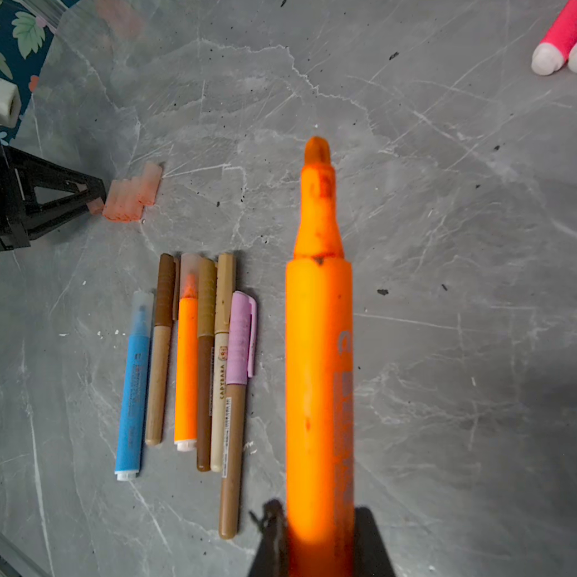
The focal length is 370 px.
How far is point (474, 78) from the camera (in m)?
0.211
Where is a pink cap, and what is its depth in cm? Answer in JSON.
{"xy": [243, 306], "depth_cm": 24.3}
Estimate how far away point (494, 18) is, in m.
0.214
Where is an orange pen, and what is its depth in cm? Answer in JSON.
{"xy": [317, 272], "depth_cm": 7.2}
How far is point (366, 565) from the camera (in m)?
0.067
